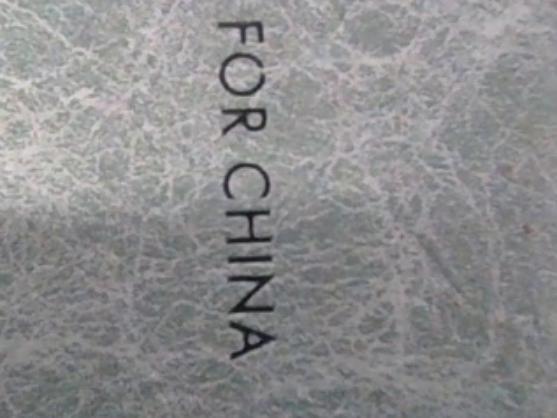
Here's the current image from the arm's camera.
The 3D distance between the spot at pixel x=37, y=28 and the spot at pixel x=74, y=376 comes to 3 centimeters.
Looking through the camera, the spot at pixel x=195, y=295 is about 6 centimeters away.
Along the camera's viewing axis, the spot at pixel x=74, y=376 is 6 centimeters out.
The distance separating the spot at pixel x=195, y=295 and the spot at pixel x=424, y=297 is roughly 2 centimeters.
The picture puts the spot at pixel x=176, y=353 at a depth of 6 centimeters.
